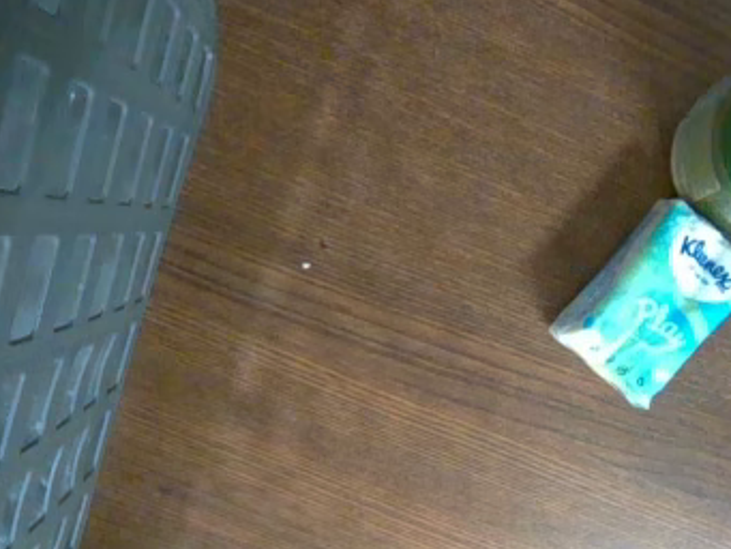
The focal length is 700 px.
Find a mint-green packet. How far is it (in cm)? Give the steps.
Position in the image: (678, 279)
Edges: (597, 371), (718, 232)
Span in the image = sqrt((718 - 597)^2 + (371 - 232)^2) = 184 px
True span ≈ 7.3 cm
Depth = focal length * true span / span in the image = 700 * 7.3 / 184 = 27.8 cm
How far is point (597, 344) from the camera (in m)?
0.28
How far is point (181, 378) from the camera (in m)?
0.32
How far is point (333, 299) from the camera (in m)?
0.31
